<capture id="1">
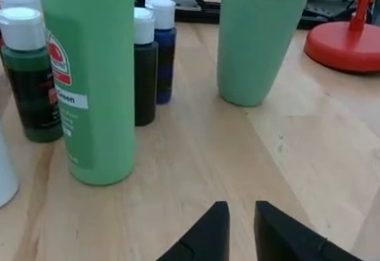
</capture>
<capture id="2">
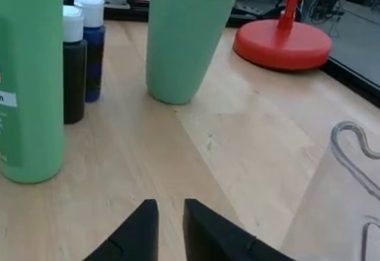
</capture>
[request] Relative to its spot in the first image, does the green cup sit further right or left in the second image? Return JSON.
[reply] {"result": "left"}
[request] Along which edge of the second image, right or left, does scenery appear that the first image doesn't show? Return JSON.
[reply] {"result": "right"}
